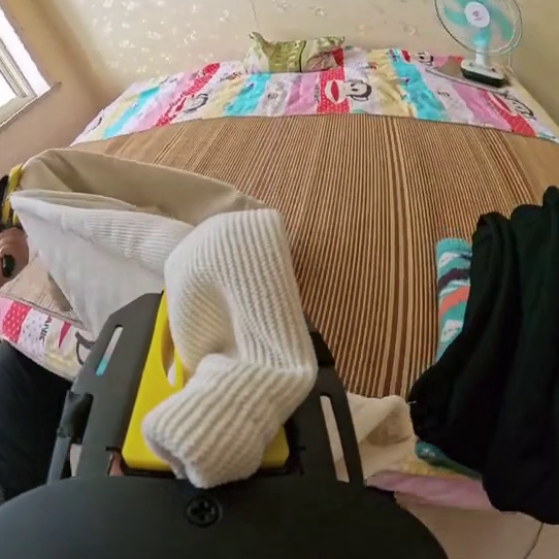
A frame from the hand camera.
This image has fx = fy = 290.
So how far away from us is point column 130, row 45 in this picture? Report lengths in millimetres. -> Point column 130, row 45 sits about 1496 mm away.
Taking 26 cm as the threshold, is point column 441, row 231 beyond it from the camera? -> yes
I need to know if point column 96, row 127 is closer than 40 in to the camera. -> no
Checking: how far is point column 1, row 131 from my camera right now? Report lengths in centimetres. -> Depth: 119.2 cm.
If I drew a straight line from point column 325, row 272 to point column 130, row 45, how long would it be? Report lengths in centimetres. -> They're about 220.0 cm apart.
